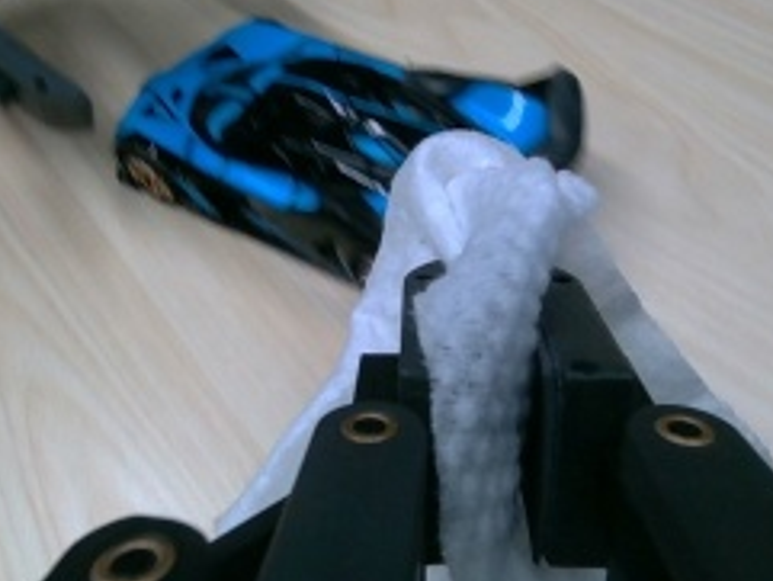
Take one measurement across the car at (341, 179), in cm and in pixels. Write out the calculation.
True size ≈ 6.6 cm
Edges: (327, 270), (363, 51)
Size in the image = √((363 - 327)² + (270 - 51)²) = 222 px
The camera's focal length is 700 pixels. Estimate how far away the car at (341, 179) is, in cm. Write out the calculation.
Depth = focal length · true size / size in the image = 700 · 6.6 / 222 = 20.8 cm
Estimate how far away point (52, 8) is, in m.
0.30
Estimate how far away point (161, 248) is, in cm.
20.9
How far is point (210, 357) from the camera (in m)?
0.18
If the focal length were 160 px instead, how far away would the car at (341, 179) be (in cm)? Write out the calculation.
Depth = focal length · true size / size in the image = 160 · 6.6 / 222 = 4.8 cm
